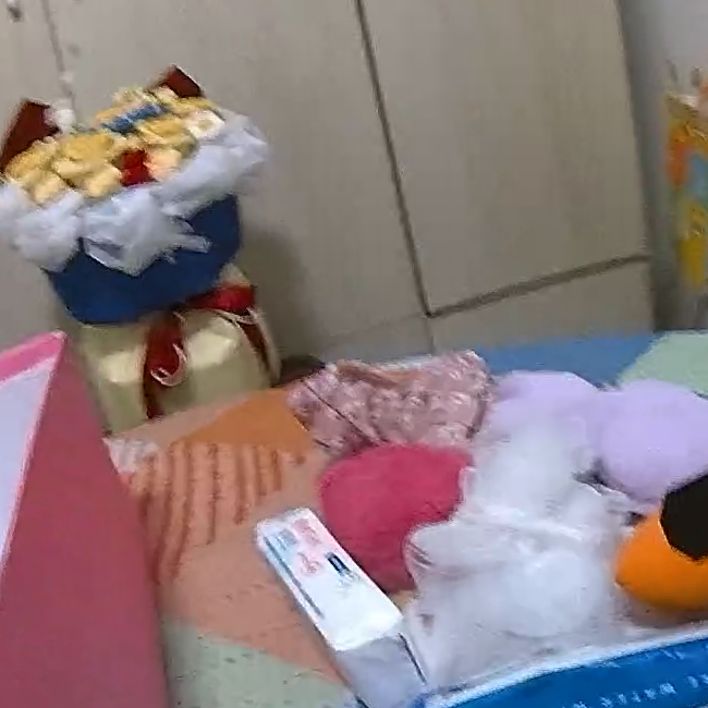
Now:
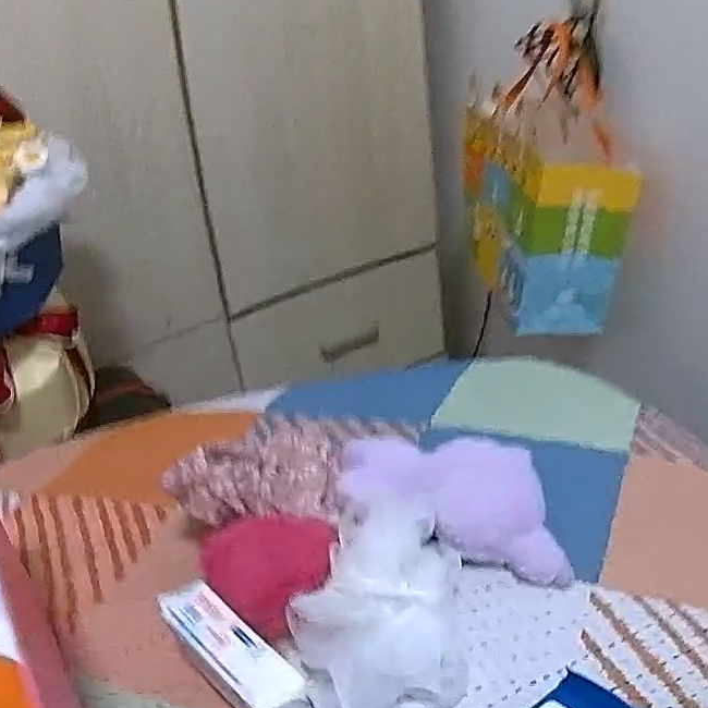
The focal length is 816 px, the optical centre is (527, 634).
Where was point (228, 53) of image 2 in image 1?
[418, 47]
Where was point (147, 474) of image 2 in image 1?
[294, 426]
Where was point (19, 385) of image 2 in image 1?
[192, 358]
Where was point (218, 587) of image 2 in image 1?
[327, 516]
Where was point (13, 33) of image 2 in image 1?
[192, 19]
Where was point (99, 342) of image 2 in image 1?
[284, 328]
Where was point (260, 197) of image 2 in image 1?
[459, 195]
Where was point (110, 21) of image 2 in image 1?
[293, 10]
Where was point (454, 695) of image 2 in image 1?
hidden
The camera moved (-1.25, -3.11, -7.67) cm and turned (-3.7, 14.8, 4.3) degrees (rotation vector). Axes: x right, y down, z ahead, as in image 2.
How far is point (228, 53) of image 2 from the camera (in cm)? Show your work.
In image 1: (418, 47)
Lens distortion: too large to triangulate
Estimated depth ≈ 74.5 cm
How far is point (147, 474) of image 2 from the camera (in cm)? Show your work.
In image 1: (294, 426)
Lens distortion: too large to triangulate
Estimated depth ≈ 45.2 cm
